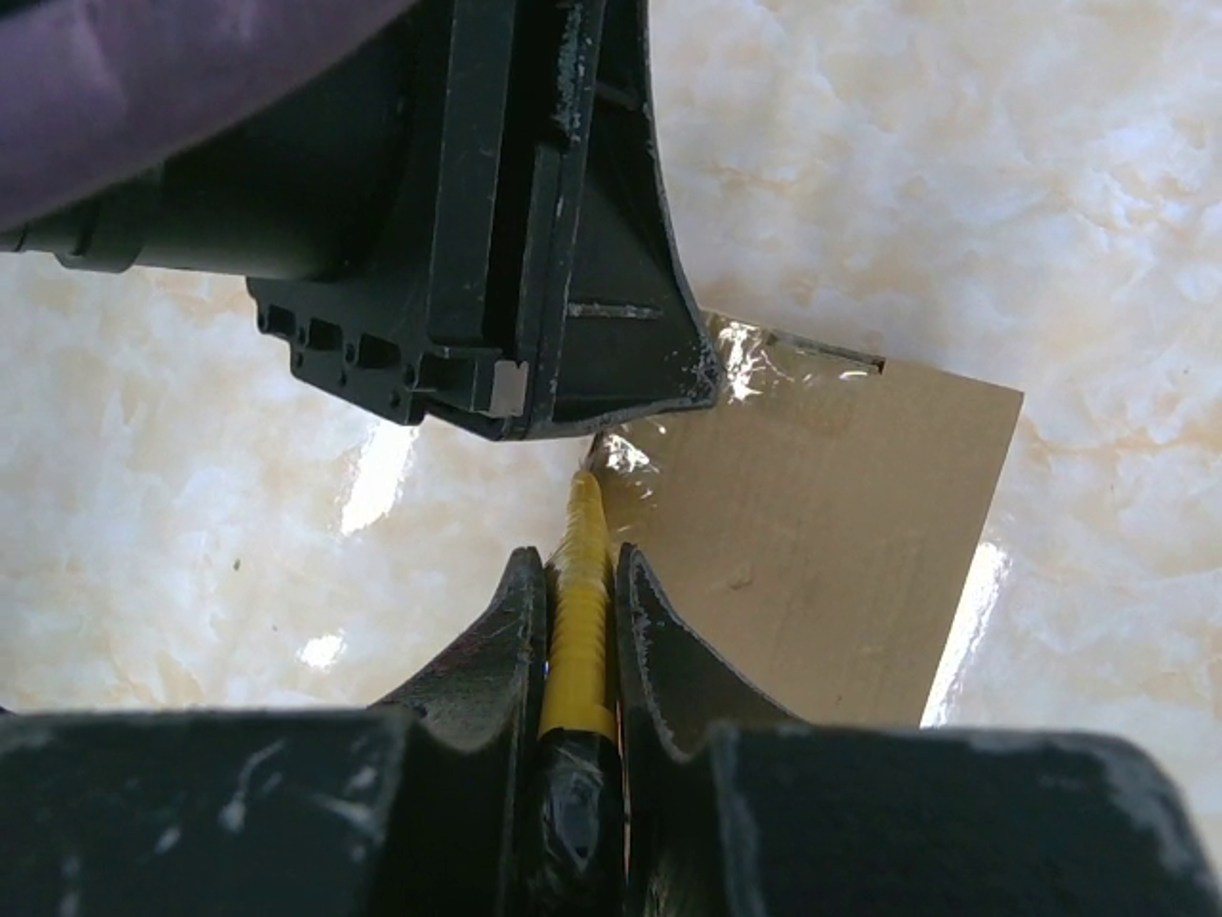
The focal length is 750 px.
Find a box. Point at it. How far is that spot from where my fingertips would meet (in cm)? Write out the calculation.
Where the fingertips would meet: pixel (592, 566), depth ≈ 14.9 cm
Box: pixel (804, 514), depth ≈ 20.1 cm
Ahead = object depth − fingertip depth = 20.1 − 14.9 = 5.2 cm
Right of the fingertips ≈ 5.6 cm
Down from the fingertips ≈ -0.7 cm
Distance = √(ahead² + right² + down²) = √(5.2² + 5.6² + (-0.7)²) = 7.7 cm
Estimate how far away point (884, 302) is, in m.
0.248
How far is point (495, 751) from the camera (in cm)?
6.3
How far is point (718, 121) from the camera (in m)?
0.257
